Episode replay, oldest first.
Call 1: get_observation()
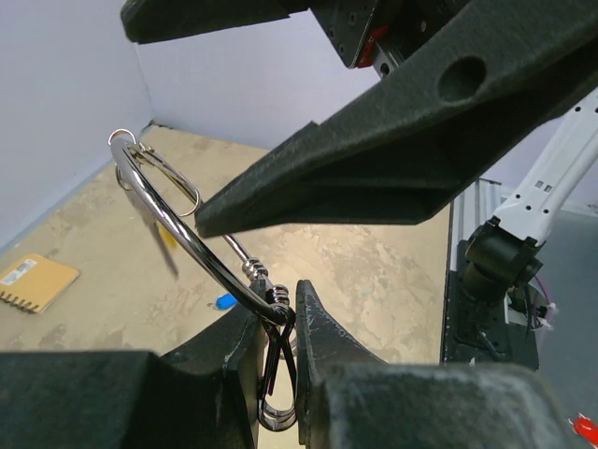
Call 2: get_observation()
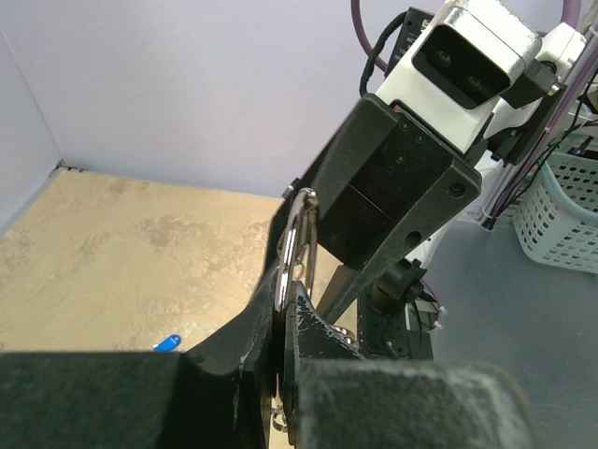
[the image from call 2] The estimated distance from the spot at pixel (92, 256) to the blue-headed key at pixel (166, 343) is two hundred fifty-one millimetres.
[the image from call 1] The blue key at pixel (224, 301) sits five hundred forty-three millimetres from the camera.
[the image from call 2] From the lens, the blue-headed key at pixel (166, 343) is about five hundred eighty-four millimetres away.
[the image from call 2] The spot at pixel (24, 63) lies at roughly seven hundred thirty-one millimetres from the camera.
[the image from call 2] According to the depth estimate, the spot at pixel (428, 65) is one hundred seventy-nine millimetres from the camera.
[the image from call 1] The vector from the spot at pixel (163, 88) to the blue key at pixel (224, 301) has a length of five hundred eighty-five millimetres.
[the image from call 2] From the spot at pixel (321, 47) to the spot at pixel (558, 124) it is four hundred fifty-four millimetres.
